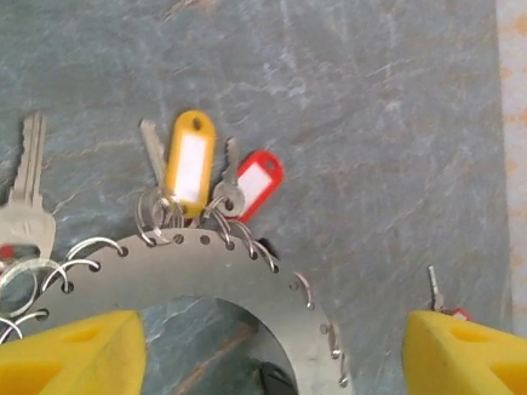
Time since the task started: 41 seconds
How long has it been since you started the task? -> It has been 41 seconds since the task started.
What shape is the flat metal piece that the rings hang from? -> A curved arc, like part of a ring
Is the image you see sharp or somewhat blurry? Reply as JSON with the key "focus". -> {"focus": "somewhat blurry"}
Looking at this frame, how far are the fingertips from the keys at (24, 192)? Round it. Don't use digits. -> eleven centimetres
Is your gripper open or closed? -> It's open
